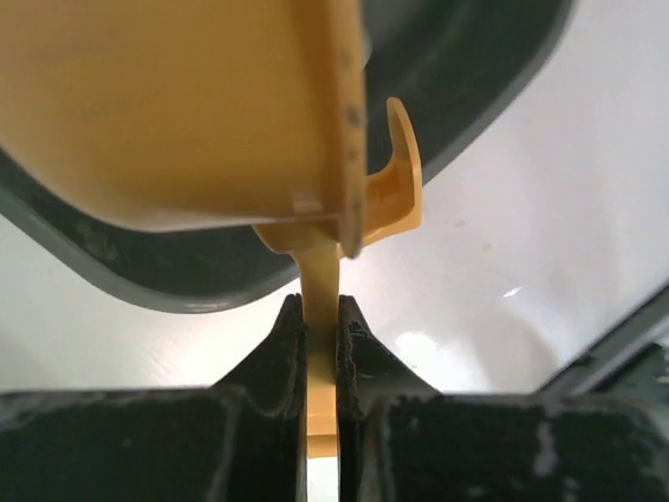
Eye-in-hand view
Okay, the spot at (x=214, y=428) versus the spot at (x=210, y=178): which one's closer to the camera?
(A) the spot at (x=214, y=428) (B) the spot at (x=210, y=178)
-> (A)
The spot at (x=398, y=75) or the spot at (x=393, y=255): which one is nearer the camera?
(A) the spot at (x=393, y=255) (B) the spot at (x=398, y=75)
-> (B)
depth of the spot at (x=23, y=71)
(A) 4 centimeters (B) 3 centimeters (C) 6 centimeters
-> (C)
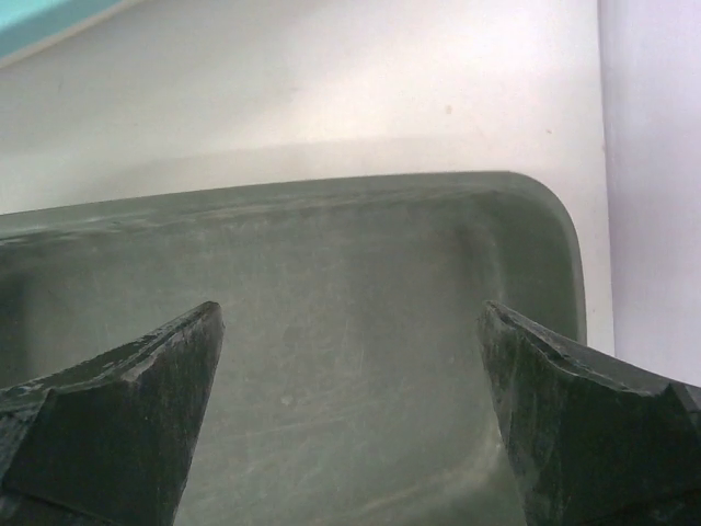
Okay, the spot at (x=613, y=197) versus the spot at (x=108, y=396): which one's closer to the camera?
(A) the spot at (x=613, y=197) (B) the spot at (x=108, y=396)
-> (B)
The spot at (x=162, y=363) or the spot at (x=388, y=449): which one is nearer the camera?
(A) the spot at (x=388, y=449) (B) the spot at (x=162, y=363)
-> (B)
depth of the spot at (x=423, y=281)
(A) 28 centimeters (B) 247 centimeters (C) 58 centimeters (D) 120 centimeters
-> (A)
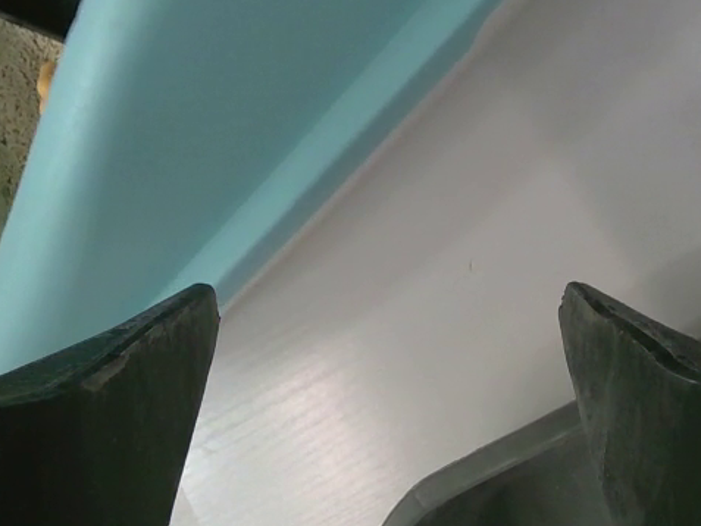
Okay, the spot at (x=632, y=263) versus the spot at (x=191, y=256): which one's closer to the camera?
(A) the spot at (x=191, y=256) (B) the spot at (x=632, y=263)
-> (A)
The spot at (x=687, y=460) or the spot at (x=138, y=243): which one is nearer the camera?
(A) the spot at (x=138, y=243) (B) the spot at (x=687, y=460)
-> (B)
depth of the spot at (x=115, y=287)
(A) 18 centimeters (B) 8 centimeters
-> (A)
